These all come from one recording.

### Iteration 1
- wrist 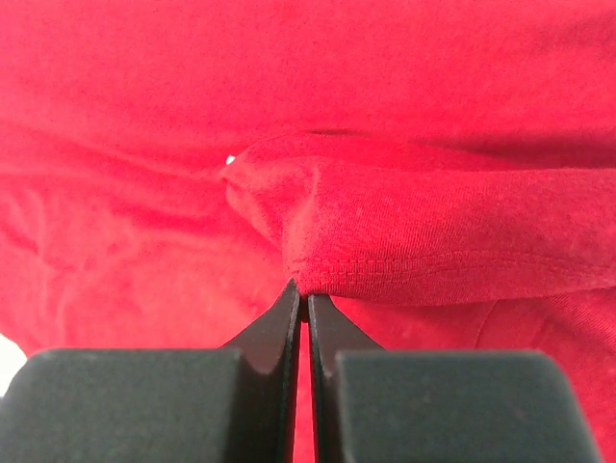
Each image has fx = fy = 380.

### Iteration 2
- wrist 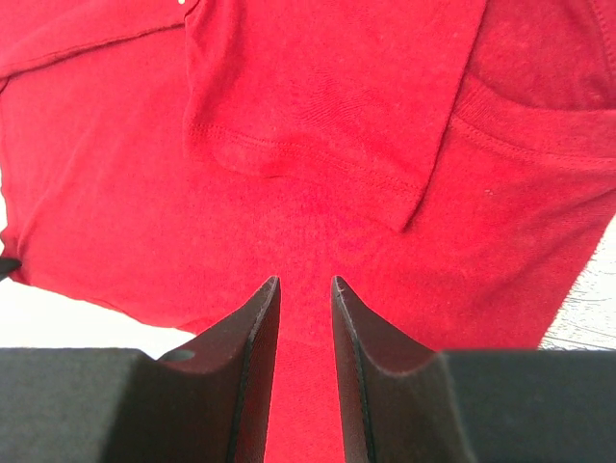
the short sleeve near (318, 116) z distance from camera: 22.2 centimetres.
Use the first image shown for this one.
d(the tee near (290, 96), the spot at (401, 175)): 7.5 centimetres.
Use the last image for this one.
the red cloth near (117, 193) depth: 35.2 centimetres.
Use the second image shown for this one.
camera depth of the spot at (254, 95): 24.4 centimetres.
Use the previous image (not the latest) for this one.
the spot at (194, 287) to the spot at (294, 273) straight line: 13.5 centimetres.
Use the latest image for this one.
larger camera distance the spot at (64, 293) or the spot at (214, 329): The spot at (64, 293).
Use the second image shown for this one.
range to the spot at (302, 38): 22.3 centimetres.
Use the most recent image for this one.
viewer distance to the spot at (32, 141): 43.5 centimetres.
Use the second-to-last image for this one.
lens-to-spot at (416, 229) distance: 13.3 centimetres.
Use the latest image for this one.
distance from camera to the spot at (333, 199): 22.8 centimetres.
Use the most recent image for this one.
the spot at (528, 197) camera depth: 16.9 centimetres.
